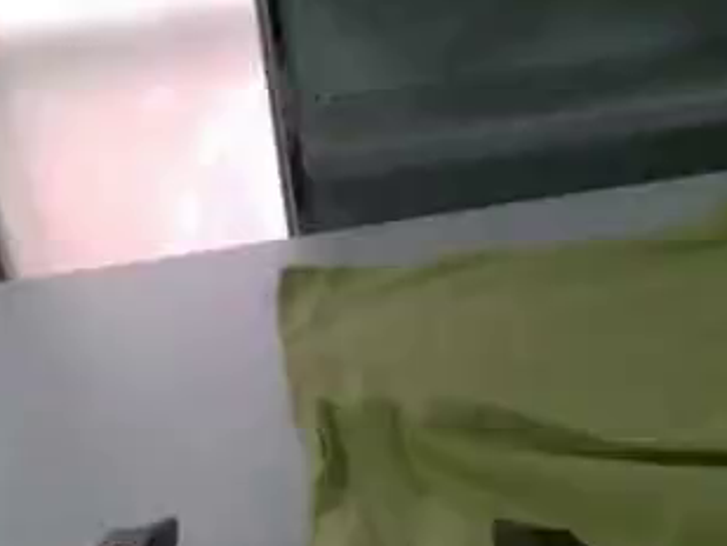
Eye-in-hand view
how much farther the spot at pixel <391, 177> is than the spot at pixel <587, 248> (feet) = 3.2
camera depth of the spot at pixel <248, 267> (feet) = 1.7
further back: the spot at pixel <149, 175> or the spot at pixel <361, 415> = spot at pixel <149, 175>
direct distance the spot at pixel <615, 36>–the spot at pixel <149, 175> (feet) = 3.1
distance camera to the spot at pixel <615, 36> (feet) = 4.8
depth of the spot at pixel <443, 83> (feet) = 4.8
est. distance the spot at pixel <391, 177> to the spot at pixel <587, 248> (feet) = 3.3
